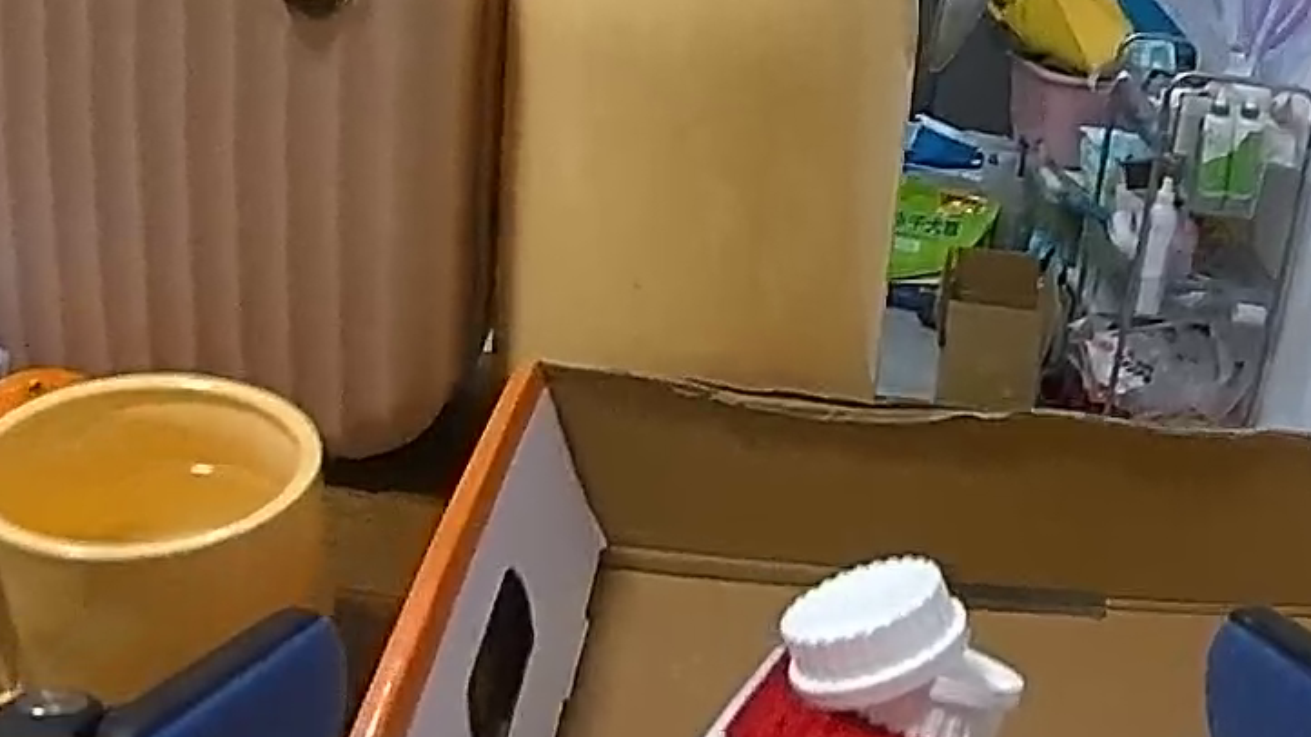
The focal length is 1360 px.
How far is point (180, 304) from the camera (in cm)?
43.0
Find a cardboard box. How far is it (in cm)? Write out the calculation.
Location: (1001, 309)
Endpoints: (940, 324), (1052, 337)
Span in pixels = √((1052 - 940)² + (337 - 324)²) = 113 px
Actual span ≈ 18.3 cm
Distance from the camera = focal length · actual span / span in pixels = 1360 · 18.3 / 113 = 220.2 cm
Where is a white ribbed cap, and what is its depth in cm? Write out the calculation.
Location: (870, 628)
Endpoints: (788, 658), (962, 606)
Span in pixels = √((962 - 788)² + (658 - 606)²) = 182 px
Actual span ≈ 3.9 cm
Distance from the camera = focal length · actual span / span in pixels = 1360 · 3.9 / 182 = 29.1 cm
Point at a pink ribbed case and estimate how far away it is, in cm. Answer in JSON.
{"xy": [42, 104], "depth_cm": 40.5}
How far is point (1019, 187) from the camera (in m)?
2.763
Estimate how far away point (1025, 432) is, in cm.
41.4
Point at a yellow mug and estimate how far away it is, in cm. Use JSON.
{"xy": [195, 554], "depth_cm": 28.0}
